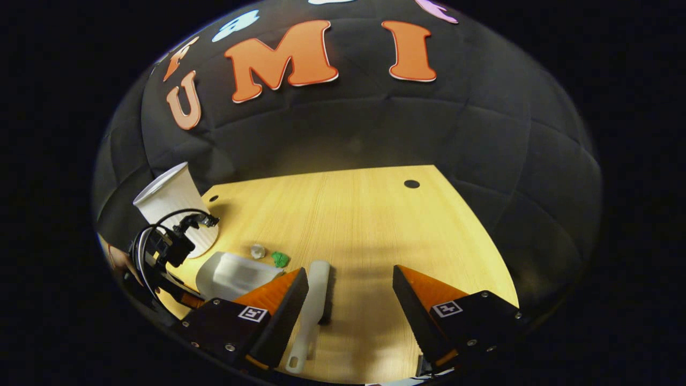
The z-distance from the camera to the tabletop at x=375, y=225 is 36.0 cm.
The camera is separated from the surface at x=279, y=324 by 7.0 cm.
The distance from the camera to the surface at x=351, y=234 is 34.8 cm.
